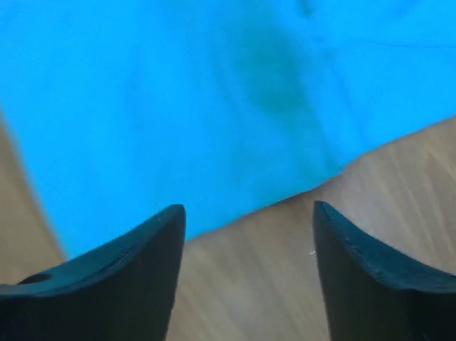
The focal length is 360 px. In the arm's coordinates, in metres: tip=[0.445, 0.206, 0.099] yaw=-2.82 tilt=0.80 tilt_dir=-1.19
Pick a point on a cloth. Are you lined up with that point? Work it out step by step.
Cloth: at (213, 79)
Where the gripper would land if lowered straight down: (258, 191)
Gap right in the image ≈ -0.024 m
Gap up in the image ≈ 0.064 m
Image right, in the arm's axes = (cos(yaw), sin(yaw)) = (cos(-2.82), sin(-2.82)) = (-0.949, -0.316)
Image up, in the arm's axes = (-sin(yaw), cos(yaw)) = (0.316, -0.949)
Move = gap right · image right + gap up · image up = -0.024 · (-0.949, -0.316) + 0.064 · (0.316, -0.949) = (0.043, -0.053) m
Target = tip + move = (0.445, 0.206) + (0.043, -0.053) = (0.488, 0.153) m
Distance to move = √(0.043² + (-0.053)²) = 0.068 m
Lined up (within 0.02 m)? 0.068 ≥ 0.02, so no
